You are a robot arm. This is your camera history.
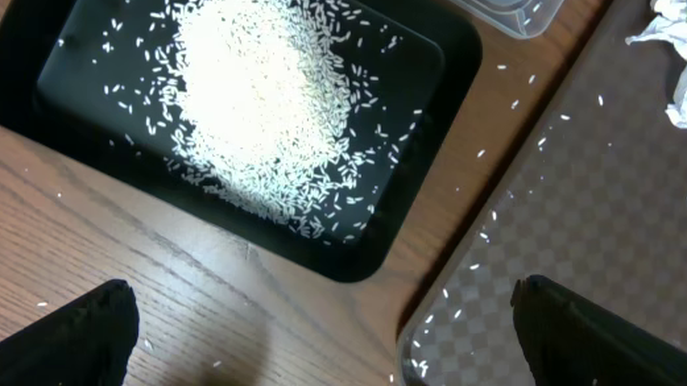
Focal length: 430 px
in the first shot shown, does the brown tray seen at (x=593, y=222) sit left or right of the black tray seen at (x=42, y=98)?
right

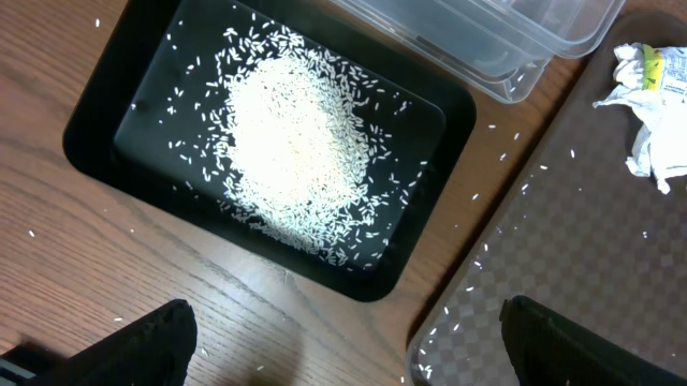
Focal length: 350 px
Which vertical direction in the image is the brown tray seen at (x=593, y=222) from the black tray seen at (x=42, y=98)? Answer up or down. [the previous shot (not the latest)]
down

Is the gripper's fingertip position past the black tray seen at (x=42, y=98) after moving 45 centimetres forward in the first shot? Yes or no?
yes

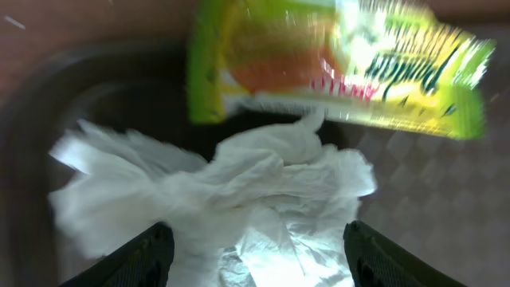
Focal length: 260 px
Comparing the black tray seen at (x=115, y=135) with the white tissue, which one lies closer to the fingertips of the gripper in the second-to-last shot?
the black tray

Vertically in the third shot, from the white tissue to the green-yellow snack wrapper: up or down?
up

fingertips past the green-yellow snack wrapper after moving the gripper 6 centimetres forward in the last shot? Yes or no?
yes

